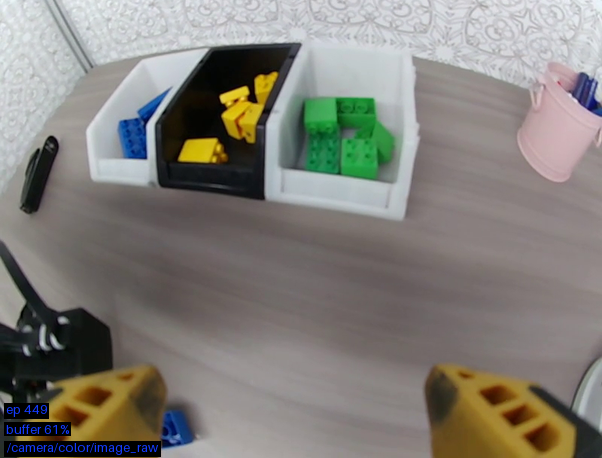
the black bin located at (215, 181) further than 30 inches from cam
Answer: No.
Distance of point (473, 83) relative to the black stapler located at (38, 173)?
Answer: Just about 27.8 inches.
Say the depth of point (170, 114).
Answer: The depth is 11.1 inches.
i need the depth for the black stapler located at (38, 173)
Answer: It's about 14.9 inches away.
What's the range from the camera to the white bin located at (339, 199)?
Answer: Looks like 10.1 inches.
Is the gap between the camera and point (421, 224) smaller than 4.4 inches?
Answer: No.
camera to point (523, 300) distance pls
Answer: Maybe 8.8 inches.
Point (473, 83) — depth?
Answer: I'd estimate 14.0 inches.
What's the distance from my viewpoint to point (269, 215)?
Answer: I'd say 11.8 inches.
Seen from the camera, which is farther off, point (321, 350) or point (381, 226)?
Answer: Point (381, 226), by depth.
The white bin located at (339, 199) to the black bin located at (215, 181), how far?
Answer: Around 4.6 inches.
